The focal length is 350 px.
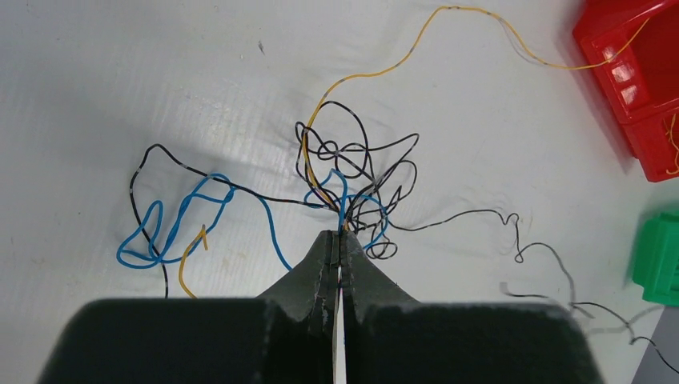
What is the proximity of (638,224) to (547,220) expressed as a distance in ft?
0.73

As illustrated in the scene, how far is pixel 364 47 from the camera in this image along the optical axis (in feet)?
0.74

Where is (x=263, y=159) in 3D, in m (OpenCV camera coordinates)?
(-0.049, -0.022, 0.213)

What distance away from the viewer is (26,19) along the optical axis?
0.490 feet

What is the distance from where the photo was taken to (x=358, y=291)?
81mm

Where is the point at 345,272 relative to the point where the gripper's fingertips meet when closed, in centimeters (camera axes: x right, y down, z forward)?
(0.2, 0.3, -5.4)

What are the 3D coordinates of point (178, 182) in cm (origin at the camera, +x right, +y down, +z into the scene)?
(-9.2, -0.8, 19.4)

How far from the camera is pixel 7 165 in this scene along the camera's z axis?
0.517 ft

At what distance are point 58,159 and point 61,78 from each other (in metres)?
0.04

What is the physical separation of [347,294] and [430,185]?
0.21 m

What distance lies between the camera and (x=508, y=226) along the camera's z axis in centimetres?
34.1

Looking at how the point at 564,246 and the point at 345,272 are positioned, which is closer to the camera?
the point at 345,272

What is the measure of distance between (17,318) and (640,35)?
53.9 centimetres

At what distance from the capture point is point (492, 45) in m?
0.28

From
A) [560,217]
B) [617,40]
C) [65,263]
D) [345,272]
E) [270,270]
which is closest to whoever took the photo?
[345,272]

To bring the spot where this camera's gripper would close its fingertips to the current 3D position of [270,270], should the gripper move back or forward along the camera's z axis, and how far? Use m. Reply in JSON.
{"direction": "forward", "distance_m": 0.083}

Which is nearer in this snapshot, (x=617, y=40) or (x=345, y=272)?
(x=345, y=272)

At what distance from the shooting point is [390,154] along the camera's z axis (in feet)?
0.84

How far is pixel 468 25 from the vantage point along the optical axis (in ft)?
0.85

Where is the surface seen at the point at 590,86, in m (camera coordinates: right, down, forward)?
(0.252, -0.111, 0.351)

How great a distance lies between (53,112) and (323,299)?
16.8 centimetres

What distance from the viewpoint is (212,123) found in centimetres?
19.4

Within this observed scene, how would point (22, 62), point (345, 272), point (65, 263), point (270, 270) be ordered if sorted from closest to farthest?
point (345, 272), point (22, 62), point (65, 263), point (270, 270)

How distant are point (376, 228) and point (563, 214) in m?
0.25

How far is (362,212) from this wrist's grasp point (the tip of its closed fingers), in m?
0.11

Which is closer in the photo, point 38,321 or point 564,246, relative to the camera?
point 38,321

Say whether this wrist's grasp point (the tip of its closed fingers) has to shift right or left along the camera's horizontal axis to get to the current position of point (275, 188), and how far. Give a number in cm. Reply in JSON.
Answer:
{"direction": "left", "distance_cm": 4.2}
